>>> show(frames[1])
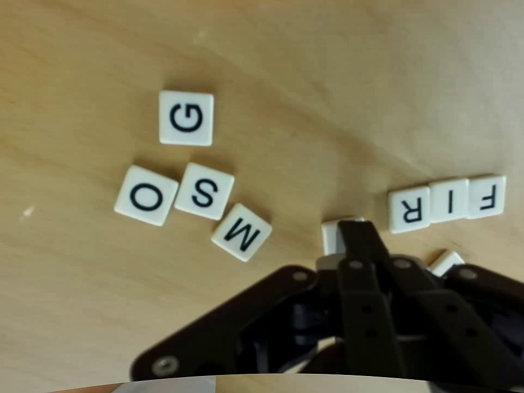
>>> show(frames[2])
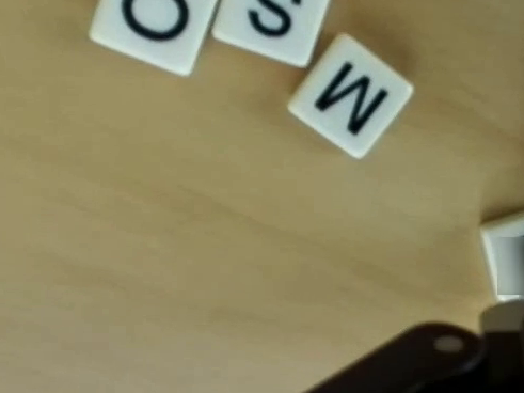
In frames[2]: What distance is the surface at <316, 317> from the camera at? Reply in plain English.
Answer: The camera sees the surface at <316, 317> at a depth of 0.176 m.
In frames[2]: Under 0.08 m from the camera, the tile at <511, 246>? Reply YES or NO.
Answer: NO
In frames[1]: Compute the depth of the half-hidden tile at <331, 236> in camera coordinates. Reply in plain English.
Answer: The half-hidden tile at <331, 236> sits 0.172 m from the camera.
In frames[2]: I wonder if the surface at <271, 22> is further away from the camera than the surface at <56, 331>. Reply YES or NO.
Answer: NO
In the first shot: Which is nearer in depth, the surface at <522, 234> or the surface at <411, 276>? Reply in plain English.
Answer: Measured from the camera, the closer of the surface at <522, 234> and the surface at <411, 276> is the surface at <411, 276>.
